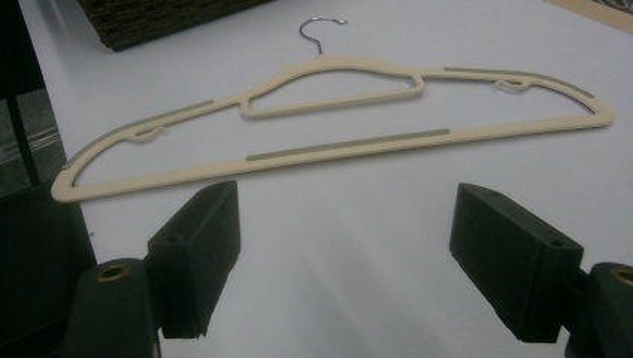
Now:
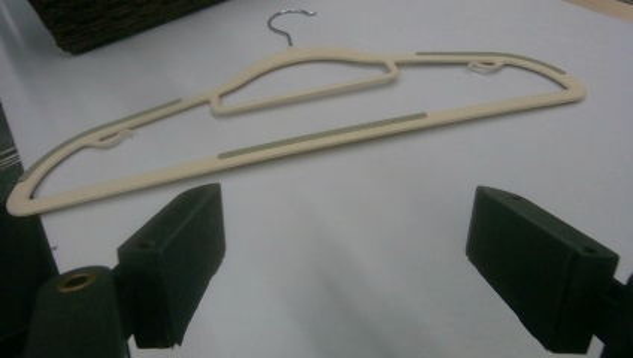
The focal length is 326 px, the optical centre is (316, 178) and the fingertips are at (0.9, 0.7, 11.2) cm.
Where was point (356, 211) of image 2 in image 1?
[372, 220]
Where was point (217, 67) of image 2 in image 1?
[248, 71]
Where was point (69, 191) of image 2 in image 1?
[107, 182]
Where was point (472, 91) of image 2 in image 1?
[497, 110]
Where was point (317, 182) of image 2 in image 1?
[337, 190]
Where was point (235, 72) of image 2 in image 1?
[265, 76]
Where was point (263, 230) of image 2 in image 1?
[282, 232]
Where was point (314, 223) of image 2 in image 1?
[330, 228]
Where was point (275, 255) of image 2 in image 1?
[291, 256]
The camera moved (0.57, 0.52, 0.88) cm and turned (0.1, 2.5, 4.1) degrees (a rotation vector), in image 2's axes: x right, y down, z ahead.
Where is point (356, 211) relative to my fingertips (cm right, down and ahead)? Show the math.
Same point in image 1: (372, 220)
Lens distortion: small
Without the rotation = (372, 220) rotated by (-0.1, -2.5, -4.1) degrees = (360, 217)
Parallax in y = 217 - 211 = 6 px, too small to triangulate
Estimated depth ≈ 19.8 cm
Right of the camera = (x - centre x) · depth / focal length = (356 - 316) · 19.8 / 326 = 2.4 cm
Down from the camera = (y - centre y) · depth / focal length = (211 - 178) · 19.8 / 326 = 2.0 cm
From the fingertips = (right, down, depth) - fingertips = (2.4, 2.0, 19.8) - (0.9, 0.7, 11.2) = (1.5, 1.3, 8.6) cm
Between the fingers? no
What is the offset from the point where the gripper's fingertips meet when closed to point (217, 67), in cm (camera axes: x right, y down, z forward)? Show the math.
Same point in image 1: (248, 71)
Lens distortion: small
Without the rotation = (248, 71) rotated by (-0.1, -2.5, -4.1) degrees = (225, 76)
Parallax in y = 76 - 67 = 9 px, too small to triangulate
Estimated depth ≈ 29.2 cm
Right of the camera = (x - centre x) · depth / focal length = (217 - 316) · 29.2 / 326 = -8.9 cm
Down from the camera = (y - centre y) · depth / focal length = (67 - 178) · 29.2 / 326 = -9.9 cm
From the fingertips = (right, down, depth) - fingertips = (-8.9, -9.9, 29.2) - (0.9, 0.7, 11.2) = (-9.8, -10.6, 18.0) cm
Between the fingers? no
